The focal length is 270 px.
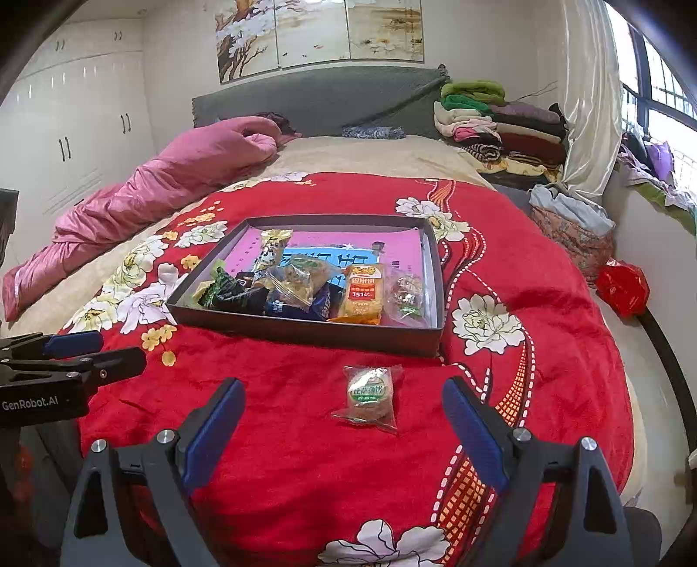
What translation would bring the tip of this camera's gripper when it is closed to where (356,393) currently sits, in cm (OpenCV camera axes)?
(0.7, 2.9, 6.2)

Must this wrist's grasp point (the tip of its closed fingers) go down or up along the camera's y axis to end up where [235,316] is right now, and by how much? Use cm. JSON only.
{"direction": "up", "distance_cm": 2.5}

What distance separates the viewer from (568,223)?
3.064 feet

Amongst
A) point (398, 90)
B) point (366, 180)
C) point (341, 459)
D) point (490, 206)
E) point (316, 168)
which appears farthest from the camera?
point (398, 90)

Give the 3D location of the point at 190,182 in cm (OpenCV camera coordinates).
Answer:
(-50.5, -39.8, 69.5)

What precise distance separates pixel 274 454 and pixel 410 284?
0.614 feet

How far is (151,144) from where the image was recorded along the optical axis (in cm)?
187.2

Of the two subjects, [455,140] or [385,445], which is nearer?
[385,445]

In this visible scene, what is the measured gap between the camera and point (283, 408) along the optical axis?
8.05 inches

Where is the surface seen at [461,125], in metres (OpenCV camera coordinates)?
(0.724, -1.117, 1.271)

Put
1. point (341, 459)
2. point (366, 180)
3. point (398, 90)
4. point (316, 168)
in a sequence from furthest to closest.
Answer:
point (398, 90) > point (316, 168) > point (366, 180) > point (341, 459)

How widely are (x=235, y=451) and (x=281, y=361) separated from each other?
0.09 m

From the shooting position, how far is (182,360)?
237 mm

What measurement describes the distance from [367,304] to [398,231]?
7.40 inches

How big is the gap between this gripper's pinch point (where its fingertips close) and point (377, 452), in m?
0.08

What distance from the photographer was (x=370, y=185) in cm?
60.3

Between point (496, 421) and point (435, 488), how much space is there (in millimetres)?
110

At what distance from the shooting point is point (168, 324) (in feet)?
0.87

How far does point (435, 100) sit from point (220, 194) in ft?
6.01

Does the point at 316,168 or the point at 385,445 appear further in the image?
the point at 316,168

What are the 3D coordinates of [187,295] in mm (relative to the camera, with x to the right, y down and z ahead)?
(-202, -12, 301)

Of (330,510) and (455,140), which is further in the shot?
(455,140)

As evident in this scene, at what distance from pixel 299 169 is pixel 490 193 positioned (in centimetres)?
61.7

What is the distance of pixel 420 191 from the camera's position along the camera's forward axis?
566 mm

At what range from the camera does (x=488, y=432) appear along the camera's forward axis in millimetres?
71

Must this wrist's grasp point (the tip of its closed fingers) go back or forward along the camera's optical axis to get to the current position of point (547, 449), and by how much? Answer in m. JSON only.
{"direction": "back", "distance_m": 0.073}

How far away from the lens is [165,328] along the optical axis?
0.25 m
